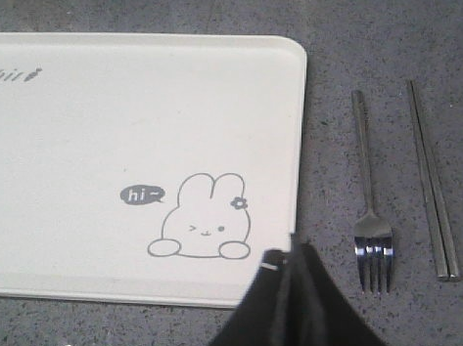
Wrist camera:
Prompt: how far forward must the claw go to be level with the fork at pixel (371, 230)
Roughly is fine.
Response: 18cm in the pointing direction.

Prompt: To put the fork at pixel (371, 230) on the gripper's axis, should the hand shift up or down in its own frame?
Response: You'd move down.

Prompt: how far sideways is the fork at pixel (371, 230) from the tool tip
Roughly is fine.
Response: Approximately 5cm right.

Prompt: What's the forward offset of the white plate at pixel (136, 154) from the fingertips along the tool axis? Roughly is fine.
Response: That'd be 25cm.

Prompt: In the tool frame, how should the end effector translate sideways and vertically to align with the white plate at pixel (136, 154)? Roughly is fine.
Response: The gripper should go 12cm left and 6cm down.

